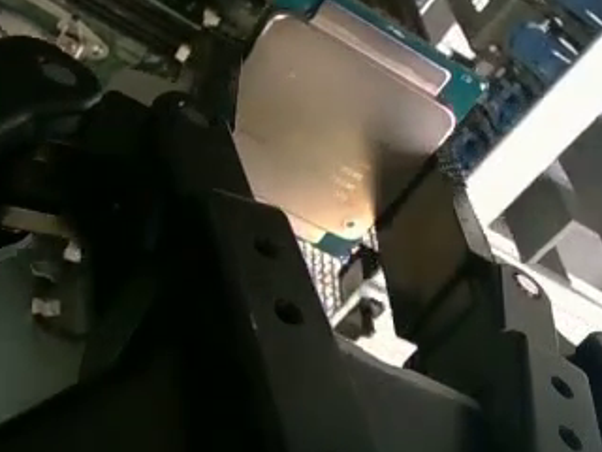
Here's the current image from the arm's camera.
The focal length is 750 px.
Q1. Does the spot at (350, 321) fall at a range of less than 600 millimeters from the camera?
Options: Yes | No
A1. Yes

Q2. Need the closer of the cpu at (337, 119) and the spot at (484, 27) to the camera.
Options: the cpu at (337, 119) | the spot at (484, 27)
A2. the cpu at (337, 119)

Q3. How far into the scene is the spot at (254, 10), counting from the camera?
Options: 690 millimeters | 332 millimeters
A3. 332 millimeters

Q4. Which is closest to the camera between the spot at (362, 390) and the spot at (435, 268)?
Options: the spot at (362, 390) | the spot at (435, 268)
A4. the spot at (362, 390)

